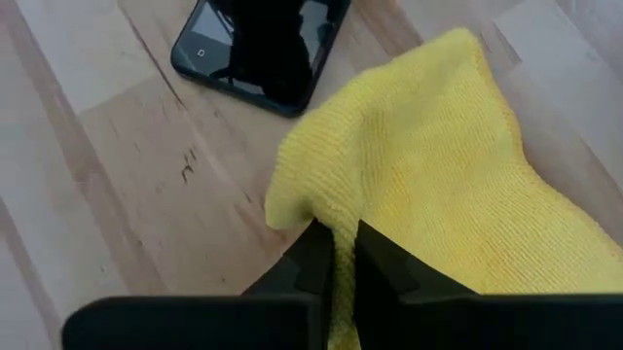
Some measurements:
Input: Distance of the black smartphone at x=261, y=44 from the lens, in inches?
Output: 6 inches.
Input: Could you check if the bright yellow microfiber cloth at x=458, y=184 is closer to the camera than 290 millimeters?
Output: Yes.
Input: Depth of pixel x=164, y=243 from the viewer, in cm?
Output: 15 centimeters.
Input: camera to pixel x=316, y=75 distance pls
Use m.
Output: 0.16 meters.
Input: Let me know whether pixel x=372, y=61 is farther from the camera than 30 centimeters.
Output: No.
